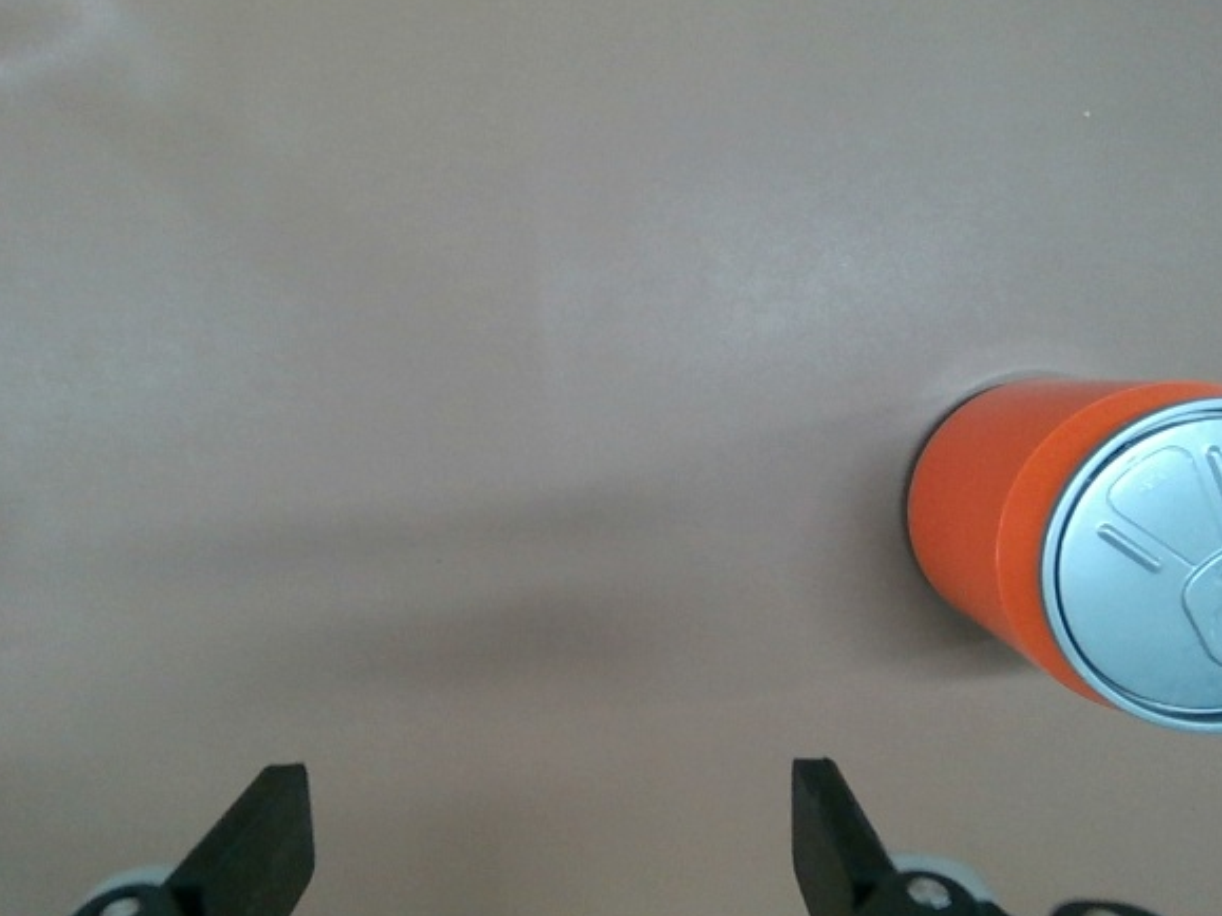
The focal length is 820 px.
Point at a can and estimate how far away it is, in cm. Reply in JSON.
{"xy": [1092, 516], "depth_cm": 39.0}
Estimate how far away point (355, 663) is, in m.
0.65
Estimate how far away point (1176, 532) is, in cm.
38.6
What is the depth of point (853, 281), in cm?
58.3
